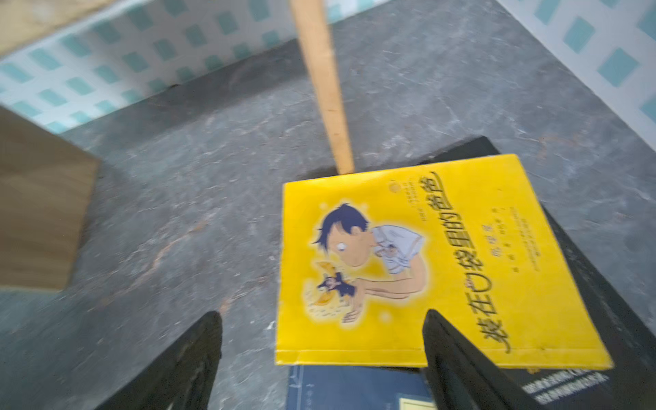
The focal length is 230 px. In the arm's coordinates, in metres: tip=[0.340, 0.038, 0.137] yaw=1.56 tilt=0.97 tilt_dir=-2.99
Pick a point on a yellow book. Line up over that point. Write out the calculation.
Yellow book: at (401, 242)
Spot straight below the gripper: (348, 326)
Gap right in the image ≈ 0.047 m
Gap up in the image ≈ 0.058 m
Image right, in the arm's axes = (cos(yaw), sin(yaw)) = (cos(1.56), sin(1.56)) = (0.011, 1.000)
Image up, in the arm's axes = (-sin(yaw), cos(yaw)) = (-1.000, 0.011)
Move = gap right × image right + gap up × image up = 0.047 × (0.011, 1.000) + 0.058 × (-1.000, 0.011) = (-0.057, 0.048) m
New position = tip + move = (0.340, 0.038) + (-0.057, 0.048) = (0.283, 0.086) m
Length of the move = √((-0.057)² + 0.048²) = 0.075 m
Lined up to begin with (within 0.02 m)? 0.075 ≥ 0.02, so no
